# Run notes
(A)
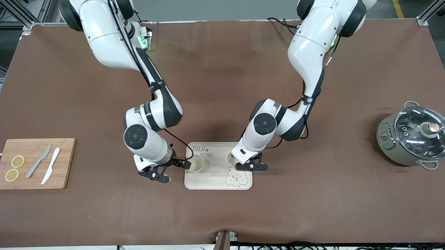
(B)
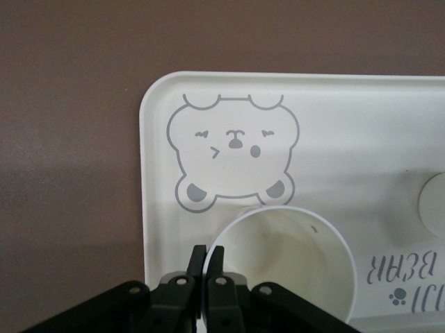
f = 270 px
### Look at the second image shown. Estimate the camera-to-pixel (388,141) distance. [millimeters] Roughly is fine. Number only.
223

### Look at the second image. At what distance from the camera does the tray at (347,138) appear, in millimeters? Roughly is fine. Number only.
219

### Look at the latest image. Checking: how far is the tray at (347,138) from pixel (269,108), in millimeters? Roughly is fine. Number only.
69

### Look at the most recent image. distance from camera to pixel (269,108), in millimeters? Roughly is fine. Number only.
210

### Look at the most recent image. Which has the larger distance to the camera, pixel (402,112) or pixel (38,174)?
pixel (402,112)

